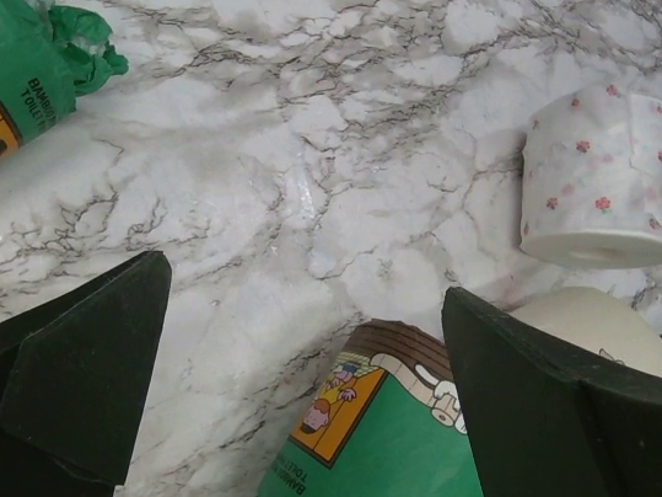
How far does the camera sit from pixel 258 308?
0.303 metres

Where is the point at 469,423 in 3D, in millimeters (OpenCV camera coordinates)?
(36, 46, 128)

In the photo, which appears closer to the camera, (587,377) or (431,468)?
(587,377)

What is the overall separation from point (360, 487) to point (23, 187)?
9.01 inches

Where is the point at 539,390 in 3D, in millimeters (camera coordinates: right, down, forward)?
(40, 27, 94)

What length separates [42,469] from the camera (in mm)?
76

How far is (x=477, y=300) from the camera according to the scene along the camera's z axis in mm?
133

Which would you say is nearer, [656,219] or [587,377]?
[587,377]

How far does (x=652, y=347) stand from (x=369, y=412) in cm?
20.8

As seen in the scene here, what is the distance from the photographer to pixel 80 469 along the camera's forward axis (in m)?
0.090

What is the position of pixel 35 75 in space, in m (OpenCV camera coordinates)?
(-0.122, -0.071, 0.191)

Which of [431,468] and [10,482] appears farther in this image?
[431,468]

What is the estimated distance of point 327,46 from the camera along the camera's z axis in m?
0.351

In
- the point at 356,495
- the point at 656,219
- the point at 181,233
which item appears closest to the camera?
the point at 356,495

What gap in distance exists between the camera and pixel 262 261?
308 millimetres

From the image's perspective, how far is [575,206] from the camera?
0.353m

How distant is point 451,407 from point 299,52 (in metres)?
0.254

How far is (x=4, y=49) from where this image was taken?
0.177 m

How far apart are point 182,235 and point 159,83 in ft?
0.313

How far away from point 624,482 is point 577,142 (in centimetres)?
34.5

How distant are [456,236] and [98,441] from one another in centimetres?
32.9

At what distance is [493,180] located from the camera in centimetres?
41.6

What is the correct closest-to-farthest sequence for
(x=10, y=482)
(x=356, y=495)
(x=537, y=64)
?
(x=10, y=482)
(x=356, y=495)
(x=537, y=64)
